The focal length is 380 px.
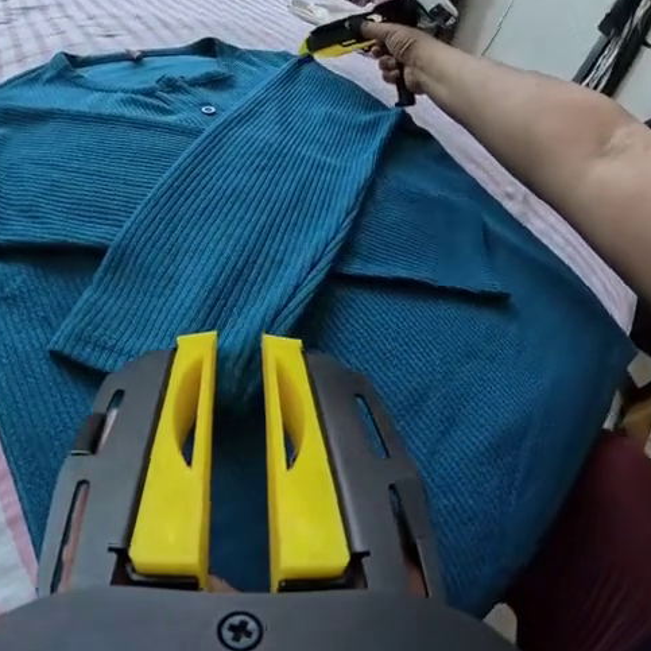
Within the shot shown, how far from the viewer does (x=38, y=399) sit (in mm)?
203

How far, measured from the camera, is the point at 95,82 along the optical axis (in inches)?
16.97

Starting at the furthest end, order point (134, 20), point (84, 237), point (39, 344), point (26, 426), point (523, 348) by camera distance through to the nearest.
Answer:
point (134, 20), point (523, 348), point (84, 237), point (39, 344), point (26, 426)

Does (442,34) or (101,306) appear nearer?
(101,306)

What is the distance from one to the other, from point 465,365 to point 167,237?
30.3 centimetres

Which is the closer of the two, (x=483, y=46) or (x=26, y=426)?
(x=26, y=426)

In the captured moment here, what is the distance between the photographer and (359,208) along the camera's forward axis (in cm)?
44.1

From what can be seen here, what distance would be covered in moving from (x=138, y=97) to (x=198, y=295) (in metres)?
0.358

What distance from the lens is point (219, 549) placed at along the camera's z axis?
0.671 ft

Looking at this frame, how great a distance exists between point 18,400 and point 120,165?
273 millimetres

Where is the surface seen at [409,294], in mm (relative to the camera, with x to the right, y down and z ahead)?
(87, -32, 395)

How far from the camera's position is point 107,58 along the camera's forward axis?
480mm

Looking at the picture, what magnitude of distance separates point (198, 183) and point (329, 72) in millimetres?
469

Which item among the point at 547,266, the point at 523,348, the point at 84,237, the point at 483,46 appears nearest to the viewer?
the point at 84,237

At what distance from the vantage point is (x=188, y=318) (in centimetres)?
27.7

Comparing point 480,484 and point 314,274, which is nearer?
point 480,484

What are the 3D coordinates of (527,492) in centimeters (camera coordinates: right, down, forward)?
(19.6, 14.8, 31.5)

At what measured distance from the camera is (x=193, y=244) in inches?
12.33

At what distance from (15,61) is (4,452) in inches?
27.86

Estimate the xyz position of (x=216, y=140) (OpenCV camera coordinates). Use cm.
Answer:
(-11.8, -21.8, 40.1)

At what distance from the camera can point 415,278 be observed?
39.6 cm

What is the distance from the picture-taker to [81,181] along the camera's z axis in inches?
12.29

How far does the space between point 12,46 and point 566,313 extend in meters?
1.071
